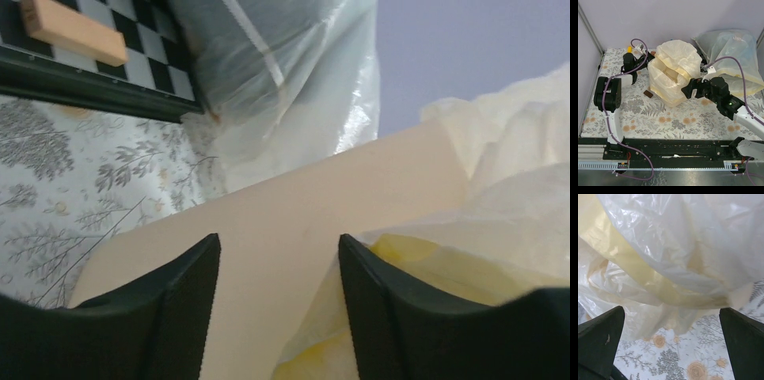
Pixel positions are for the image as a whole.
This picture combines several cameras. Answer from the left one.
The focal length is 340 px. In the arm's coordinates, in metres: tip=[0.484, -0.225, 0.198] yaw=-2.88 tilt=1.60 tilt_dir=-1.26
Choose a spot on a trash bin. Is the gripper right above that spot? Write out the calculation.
Trash bin: at (304, 213)
Going straight down, the gripper lands at: (13, 311)
Gap right in the image ≈ 0.021 m
Gap up in the image ≈ 0.027 m
Image right, in the arm's axes = (cos(yaw), sin(yaw)) = (cos(-2.88), sin(-2.88)) = (-0.966, -0.259)
Image up, in the arm's axes = (-sin(yaw), cos(yaw)) = (0.259, -0.966)
Move = gap right × image right + gap up × image up = 0.021 × (-0.966, -0.259) + 0.027 × (0.259, -0.966) = (-0.013, -0.032) m
New position = tip + move = (0.484, -0.225) + (-0.013, -0.032) = (0.471, -0.257) m
Distance to move = √((-0.013)² + (-0.032)²) = 0.035 m
Lined up (within 0.02 m)? 0.035 ≥ 0.02, so no
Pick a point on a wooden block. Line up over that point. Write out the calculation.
Wooden block: at (74, 30)
Going straight down, the gripper lands at: (13, 311)
Gap right in the image ≈ -0.087 m, after correcting for the viewing angle (in raw pixels, the point is right of the landing spot)
Gap up in the image ≈ 0.164 m
Image right, in the arm's axes = (cos(yaw), sin(yaw)) = (cos(-2.88), sin(-2.88)) = (-0.966, -0.259)
Image up, in the arm's axes = (-sin(yaw), cos(yaw)) = (0.259, -0.966)
Move = gap right × image right + gap up × image up = -0.087 × (-0.966, -0.259) + 0.164 × (0.259, -0.966) = (0.127, -0.136) m
New position = tip + move = (0.484, -0.225) + (0.127, -0.136) = (0.611, -0.361) m
Distance to move = √(0.127² + (-0.136)²) = 0.186 m
Lined up to begin with (within 0.02 m)? 0.186 ≥ 0.02, so no
